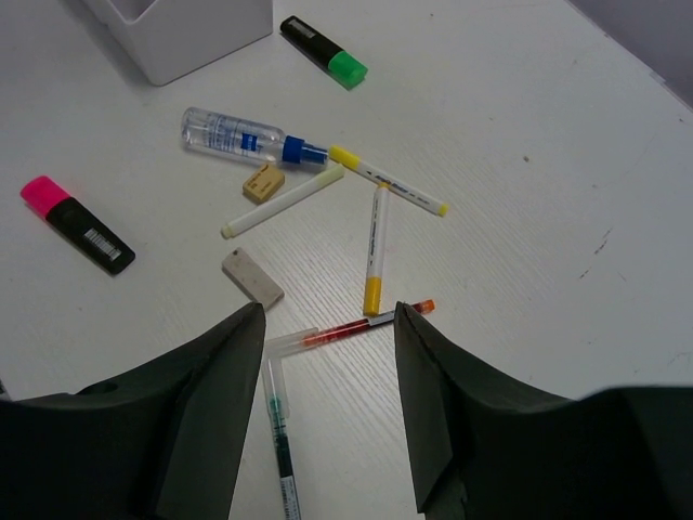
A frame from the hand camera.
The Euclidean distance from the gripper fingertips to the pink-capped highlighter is 30 centimetres.
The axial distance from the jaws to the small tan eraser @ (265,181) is 21 centimetres.
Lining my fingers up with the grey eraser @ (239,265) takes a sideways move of 8 centimetres to the left.
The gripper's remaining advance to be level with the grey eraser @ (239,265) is 13 centimetres.
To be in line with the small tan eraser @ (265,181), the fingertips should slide 7 centimetres to the left.
